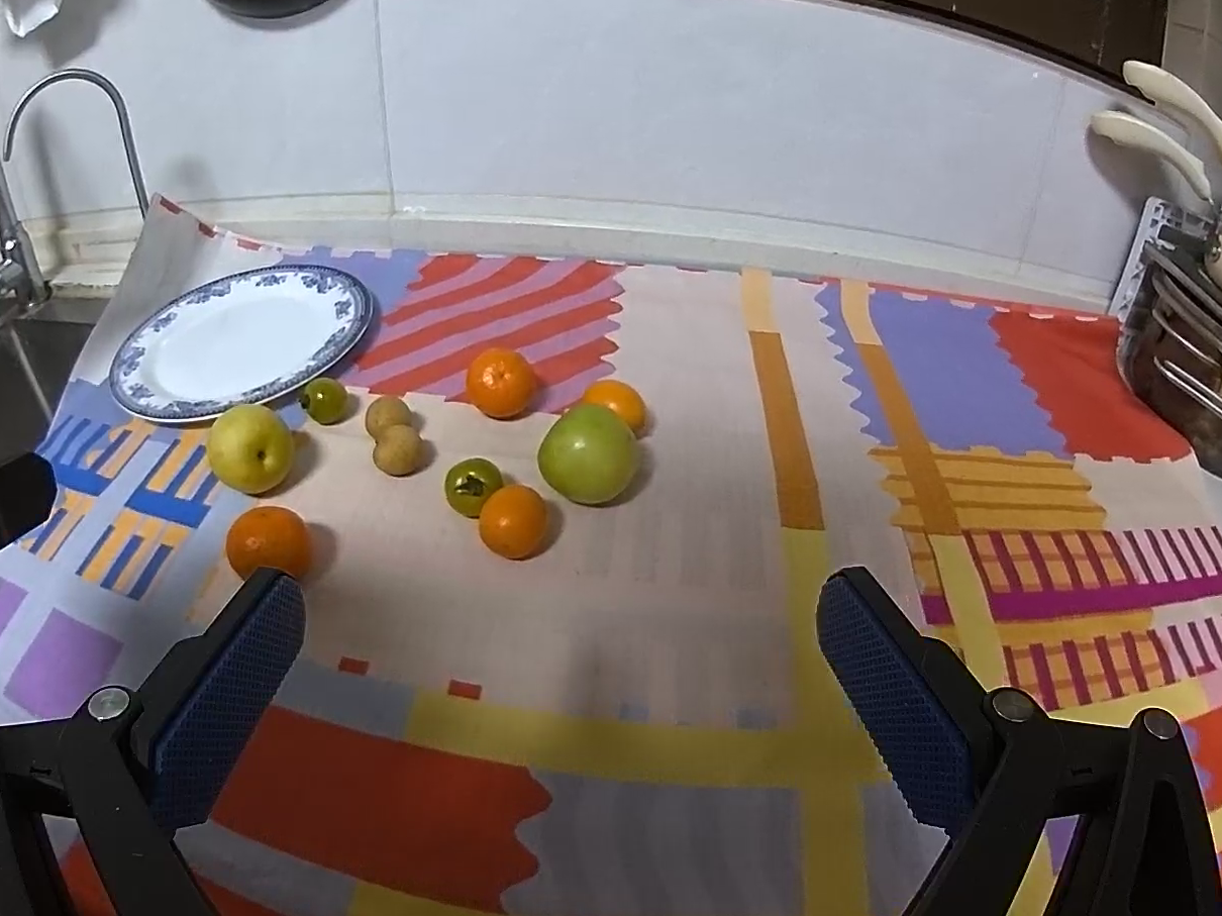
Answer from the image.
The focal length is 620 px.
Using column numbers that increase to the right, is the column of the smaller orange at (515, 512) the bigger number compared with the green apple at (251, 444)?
Yes
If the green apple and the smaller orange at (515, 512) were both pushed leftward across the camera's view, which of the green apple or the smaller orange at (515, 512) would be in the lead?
The green apple
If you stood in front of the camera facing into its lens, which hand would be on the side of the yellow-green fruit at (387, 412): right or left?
Right
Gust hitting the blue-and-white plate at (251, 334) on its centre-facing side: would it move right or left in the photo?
Left
